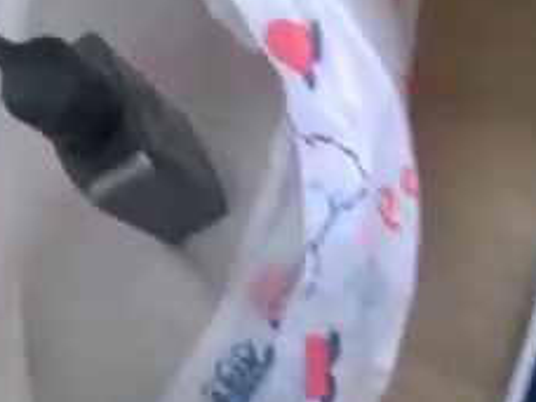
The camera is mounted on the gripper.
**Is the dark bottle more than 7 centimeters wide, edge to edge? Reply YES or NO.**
NO

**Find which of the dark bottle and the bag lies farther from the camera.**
the bag

